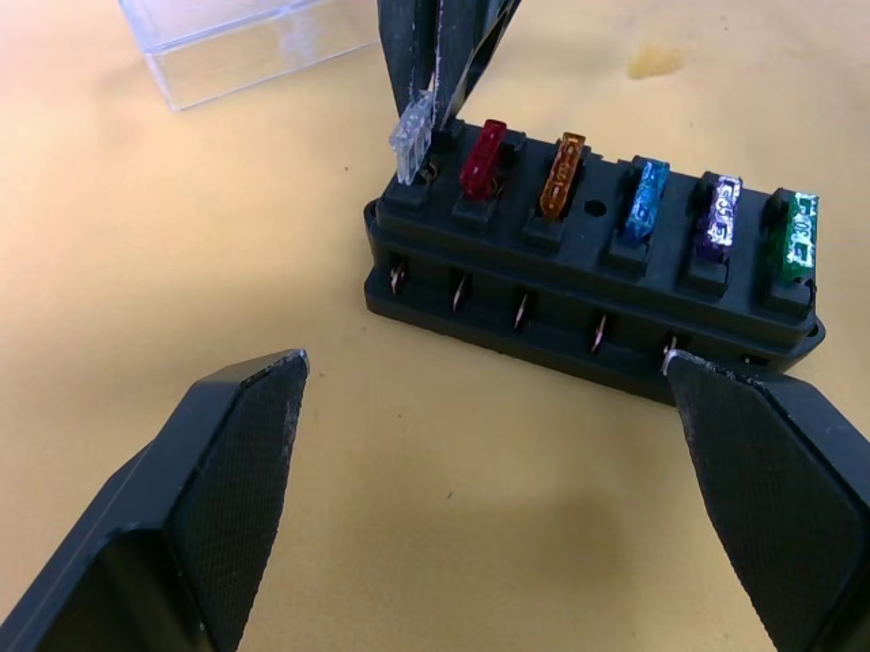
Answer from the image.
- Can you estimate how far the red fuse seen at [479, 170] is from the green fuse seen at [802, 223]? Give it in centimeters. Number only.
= 6.8
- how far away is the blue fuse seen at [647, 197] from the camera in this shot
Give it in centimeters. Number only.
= 11.5
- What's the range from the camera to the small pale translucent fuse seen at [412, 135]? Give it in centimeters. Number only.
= 11.1
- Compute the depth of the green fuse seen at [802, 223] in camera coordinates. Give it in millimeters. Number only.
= 109
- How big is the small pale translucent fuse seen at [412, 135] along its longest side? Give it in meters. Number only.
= 0.019
